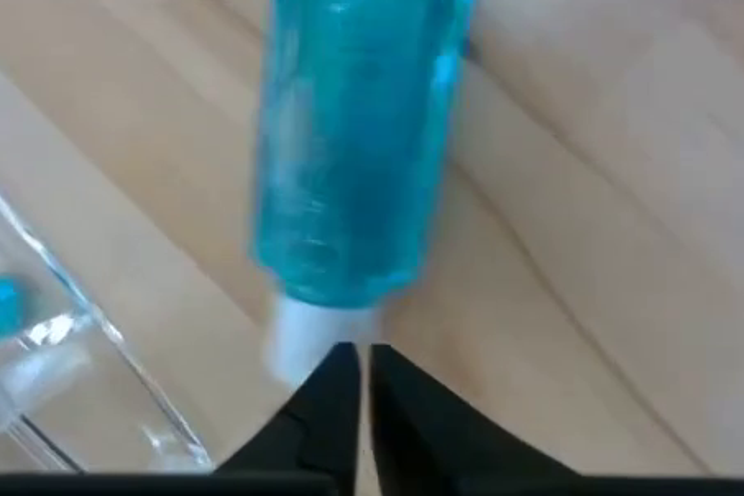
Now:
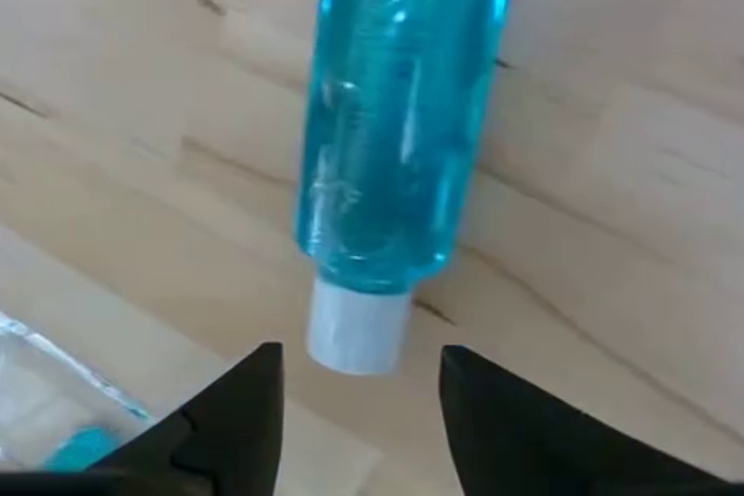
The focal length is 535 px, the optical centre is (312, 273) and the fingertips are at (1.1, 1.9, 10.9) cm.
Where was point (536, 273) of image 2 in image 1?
[514, 209]
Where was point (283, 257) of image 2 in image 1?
[246, 119]
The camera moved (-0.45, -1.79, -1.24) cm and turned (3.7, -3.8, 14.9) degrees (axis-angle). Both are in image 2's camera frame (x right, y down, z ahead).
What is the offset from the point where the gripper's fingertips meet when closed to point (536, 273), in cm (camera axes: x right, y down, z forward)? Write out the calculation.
In image 1: (514, 209)
Lens distortion: small
With the camera's turn undone = (514, 209) rotated by (-3.7, 3.8, -14.9) degrees = (534, 187)
Parallax in y = 187 − 273 = -86 px
Pixels from centre = 187 − 273 = -86 px
Depth = (focal length × move down − pixels from centre × move ahead) ÷ parallax = (535 × (-1.79) − (-86) × (-1.24)) ÷ (-86) = (-957.65 − 106.64) ÷ (-86) = -1064.29 ÷ (-86) = 12.4 cm
Right of the camera = (x − centre x) × depth ÷ focal length = (536 − 312) × 12.4 ÷ 535 = 5.2 cm
Down from the camera = (y − centre y) × depth ÷ focal length = (273 − 273) × 12.4 ÷ 535 = 0.0 cm
Offset = (right, down, depth) − fingertips = (5.2, 0.0, 12.4) − (1.1, 1.9, 10.9) = (4.1, -1.9, 1.5) cm
Between the fingers? no
